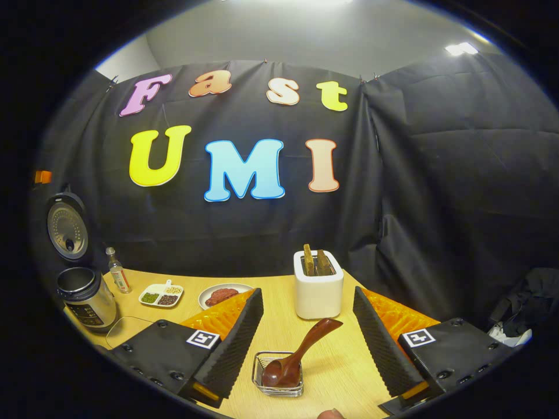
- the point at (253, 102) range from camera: 87 cm.
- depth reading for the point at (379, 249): 93 cm.
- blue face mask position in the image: No blue face mask visible.
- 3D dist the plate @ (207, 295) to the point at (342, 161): 100 cm.
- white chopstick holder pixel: (318, 291)
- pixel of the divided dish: (161, 295)
